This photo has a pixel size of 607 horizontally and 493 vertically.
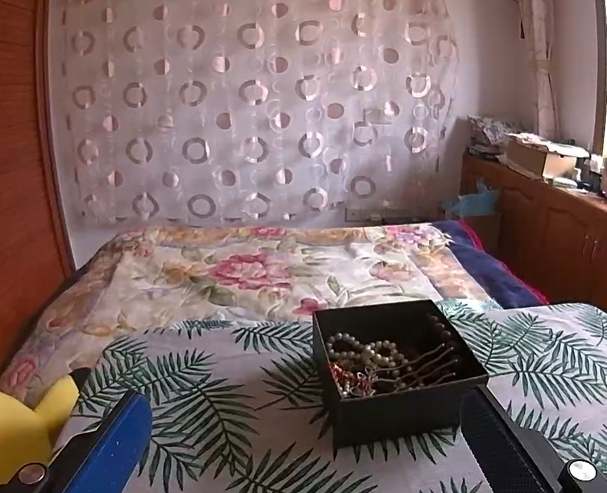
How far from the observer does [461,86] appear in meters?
2.078

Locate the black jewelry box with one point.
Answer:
(397, 366)

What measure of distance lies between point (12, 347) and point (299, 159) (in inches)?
67.74

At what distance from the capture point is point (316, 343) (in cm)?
35.6

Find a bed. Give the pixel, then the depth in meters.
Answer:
(245, 484), 0.247 meters

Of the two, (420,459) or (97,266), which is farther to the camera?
(97,266)

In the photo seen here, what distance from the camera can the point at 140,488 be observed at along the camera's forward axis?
23.5 cm

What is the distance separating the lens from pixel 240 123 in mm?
2023

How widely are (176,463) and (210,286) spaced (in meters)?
0.866

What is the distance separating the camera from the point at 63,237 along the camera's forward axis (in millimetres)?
1189

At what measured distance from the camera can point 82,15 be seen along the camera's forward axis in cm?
162.9

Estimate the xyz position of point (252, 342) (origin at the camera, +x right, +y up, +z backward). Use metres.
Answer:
(-0.057, -0.106, -0.417)

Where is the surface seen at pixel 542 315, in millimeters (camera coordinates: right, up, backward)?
(327, -87, -449)

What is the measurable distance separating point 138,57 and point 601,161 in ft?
8.107

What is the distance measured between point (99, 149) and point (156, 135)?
0.357m

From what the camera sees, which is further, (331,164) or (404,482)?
(331,164)

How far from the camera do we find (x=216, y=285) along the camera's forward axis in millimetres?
1116

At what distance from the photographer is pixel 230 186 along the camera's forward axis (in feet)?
7.027

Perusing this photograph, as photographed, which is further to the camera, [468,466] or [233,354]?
[233,354]
